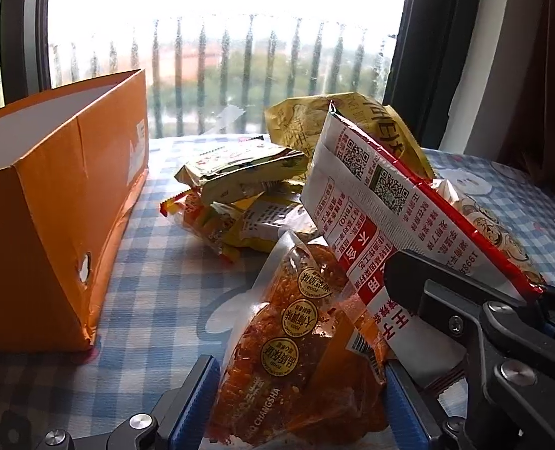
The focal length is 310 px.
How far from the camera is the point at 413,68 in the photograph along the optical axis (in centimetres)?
53.2

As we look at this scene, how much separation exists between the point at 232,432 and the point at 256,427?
10 mm

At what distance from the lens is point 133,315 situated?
6.60 inches

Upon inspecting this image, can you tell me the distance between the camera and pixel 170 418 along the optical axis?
71mm

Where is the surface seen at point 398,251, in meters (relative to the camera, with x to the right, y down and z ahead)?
(0.041, 0.008, 0.101)

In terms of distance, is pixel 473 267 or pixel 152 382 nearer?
pixel 473 267

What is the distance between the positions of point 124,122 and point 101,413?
7.64 inches

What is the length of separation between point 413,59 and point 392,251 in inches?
23.02

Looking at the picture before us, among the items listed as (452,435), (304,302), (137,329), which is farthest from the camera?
(137,329)

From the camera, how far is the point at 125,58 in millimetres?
1546

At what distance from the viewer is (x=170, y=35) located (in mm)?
1533

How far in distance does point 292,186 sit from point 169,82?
72.43 inches

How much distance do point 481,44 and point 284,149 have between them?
19.95 inches

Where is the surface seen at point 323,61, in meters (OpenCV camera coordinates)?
(0.267, -1.058, 1.779)

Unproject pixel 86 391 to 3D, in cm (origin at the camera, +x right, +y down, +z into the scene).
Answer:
(-10.3, 8.1, 12.4)

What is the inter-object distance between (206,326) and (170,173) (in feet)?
0.666

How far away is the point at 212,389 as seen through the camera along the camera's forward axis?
99mm

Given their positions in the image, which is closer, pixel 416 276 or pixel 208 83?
pixel 416 276

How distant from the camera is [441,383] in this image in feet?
0.285

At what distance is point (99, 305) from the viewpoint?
6.53 inches

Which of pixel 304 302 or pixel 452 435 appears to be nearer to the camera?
pixel 452 435

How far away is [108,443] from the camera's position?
5.6 centimetres

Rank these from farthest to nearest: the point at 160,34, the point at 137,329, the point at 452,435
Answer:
the point at 160,34
the point at 137,329
the point at 452,435
